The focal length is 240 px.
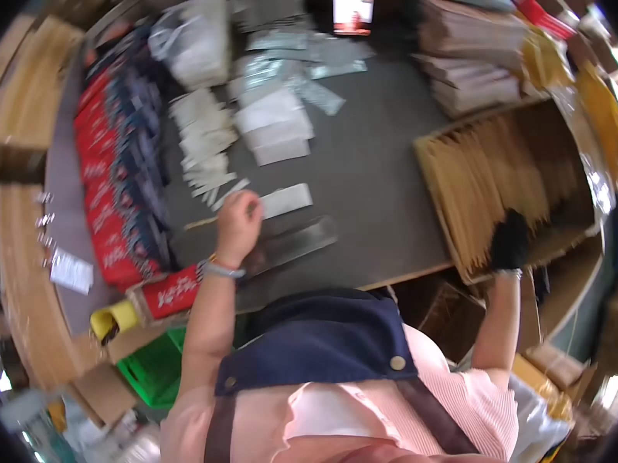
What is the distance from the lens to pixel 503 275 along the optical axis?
0.964 ft

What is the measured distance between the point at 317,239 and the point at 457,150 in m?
0.318

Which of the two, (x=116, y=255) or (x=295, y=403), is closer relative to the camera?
(x=295, y=403)

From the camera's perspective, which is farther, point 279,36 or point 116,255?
point 116,255

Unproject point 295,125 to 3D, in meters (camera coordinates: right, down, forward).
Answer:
(-0.025, -0.195, 0.404)

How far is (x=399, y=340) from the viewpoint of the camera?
229 mm

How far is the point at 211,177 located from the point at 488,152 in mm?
554

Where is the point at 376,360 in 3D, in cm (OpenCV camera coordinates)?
(7.0, 13.4, 21.2)

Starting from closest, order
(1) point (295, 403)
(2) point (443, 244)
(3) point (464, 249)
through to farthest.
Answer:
(1) point (295, 403), (3) point (464, 249), (2) point (443, 244)

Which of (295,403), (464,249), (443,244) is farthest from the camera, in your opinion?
(443,244)

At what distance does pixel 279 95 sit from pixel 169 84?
1.011ft

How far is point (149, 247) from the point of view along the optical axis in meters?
0.435

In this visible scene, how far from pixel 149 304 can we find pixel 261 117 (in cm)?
48.4

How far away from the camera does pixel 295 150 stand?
0.421 m

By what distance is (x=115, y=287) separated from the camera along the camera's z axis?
47.5cm

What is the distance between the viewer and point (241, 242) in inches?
14.72

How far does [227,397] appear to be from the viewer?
0.636 feet

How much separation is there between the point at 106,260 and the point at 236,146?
1.497ft

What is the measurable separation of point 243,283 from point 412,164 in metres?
0.403

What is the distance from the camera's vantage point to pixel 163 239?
450 millimetres

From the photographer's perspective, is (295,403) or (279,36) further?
(279,36)

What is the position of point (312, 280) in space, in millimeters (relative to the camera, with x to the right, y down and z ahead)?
(6, 92, 444)

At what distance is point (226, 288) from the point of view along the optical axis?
0.361 meters
